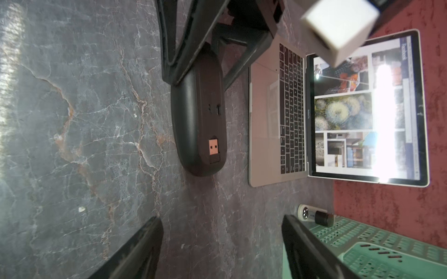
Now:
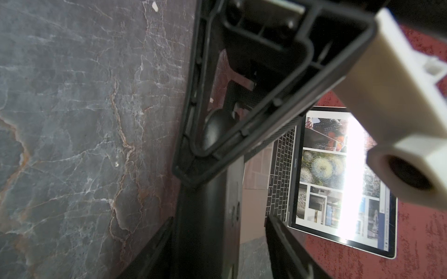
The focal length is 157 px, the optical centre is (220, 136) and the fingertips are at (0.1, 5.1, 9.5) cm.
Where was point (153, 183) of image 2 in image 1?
[167, 131]
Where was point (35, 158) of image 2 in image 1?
[77, 110]
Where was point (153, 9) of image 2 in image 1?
out of view
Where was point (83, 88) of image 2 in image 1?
[98, 56]
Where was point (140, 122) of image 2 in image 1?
[147, 81]
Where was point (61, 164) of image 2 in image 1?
[95, 115]
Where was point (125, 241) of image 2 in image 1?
[154, 176]
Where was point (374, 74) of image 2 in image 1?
out of view
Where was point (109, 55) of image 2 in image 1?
[111, 28]
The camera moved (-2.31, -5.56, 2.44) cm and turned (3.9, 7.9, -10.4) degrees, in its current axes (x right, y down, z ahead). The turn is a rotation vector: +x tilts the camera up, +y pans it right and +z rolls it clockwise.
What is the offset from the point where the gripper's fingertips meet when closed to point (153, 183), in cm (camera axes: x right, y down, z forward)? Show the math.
In image 1: (167, 131)
Lens distortion: small
Corrected for the turn = (167, 131) rotated by (-3.9, -7.9, 10.4) degrees = (143, 130)
Parallax in y = 130 - 183 = -53 px
Pixels from centre = 130 - 136 = -6 px
Depth = (focal length * move down - pixels from centre * move ahead) / parallax = (157 * (-5.56) - (-6) * 2.44) / (-53) = (-872.92 - (-14.64)) / (-53) = -858.28 / (-53) = 16.2 cm
Right of the camera: about -7.0 cm
Down from the camera: about 4.6 cm
Offset = (right, down, depth) - fingertips = (-7.0, 4.6, 16.2) - (0.1, 5.1, 9.5) = (-7.1, -0.5, 6.7) cm
Is that point where the fingertips would close? no
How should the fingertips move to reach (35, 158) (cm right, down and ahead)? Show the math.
In image 1: (77, 110)
Lens distortion: small
Corrected for the turn = (77, 110) rotated by (-3.9, -7.9, 10.4) degrees = (42, 87)
Parallax in y = 87 - 158 = -71 px
Pixels from centre = 87 - 136 = -49 px
Depth = (focal length * move down - pixels from centre * move ahead) / parallax = (157 * (-5.56) - (-49) * 2.44) / (-71) = (-872.92 - (-119.56)) / (-71) = -753.36 / (-71) = 10.6 cm
Right of the camera = (x - centre x) * depth / focal length = (35 - 220) * 10.6 / 157 = -12.5 cm
Down from the camera = (y - centre y) * depth / focal length = (158 - 136) * 10.6 / 157 = 1.5 cm
Offset = (right, down, depth) - fingertips = (-12.5, 1.5, 10.6) - (0.1, 5.1, 9.5) = (-12.6, -3.6, 1.1) cm
Is that point where the fingertips would close? no
